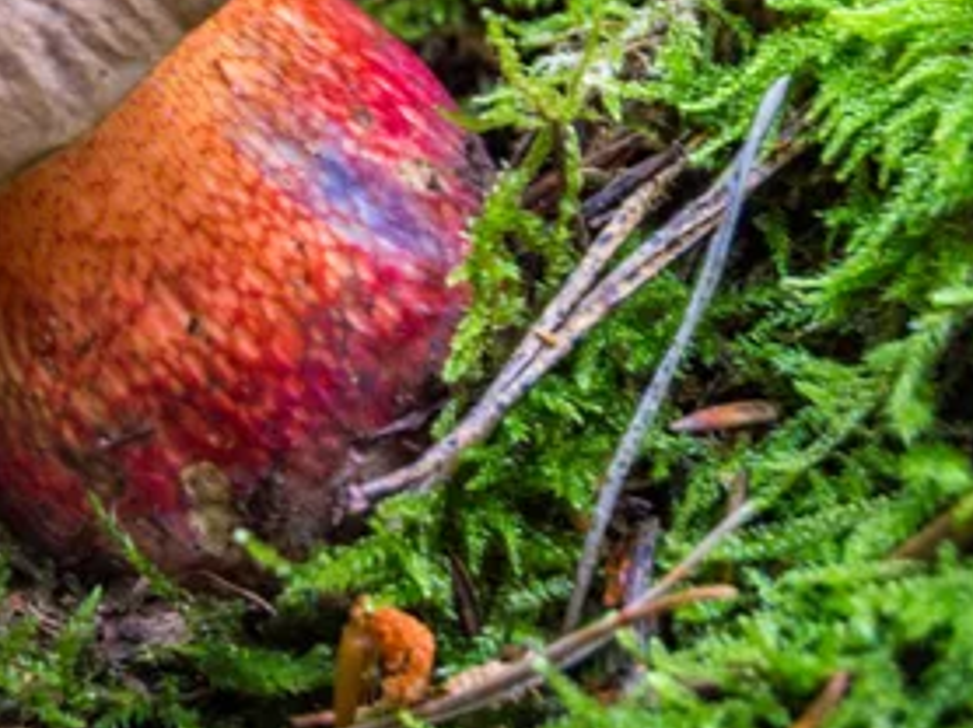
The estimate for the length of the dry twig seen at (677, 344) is 57 millimeters.
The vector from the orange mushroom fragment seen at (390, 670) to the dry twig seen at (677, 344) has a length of 42 millimeters.
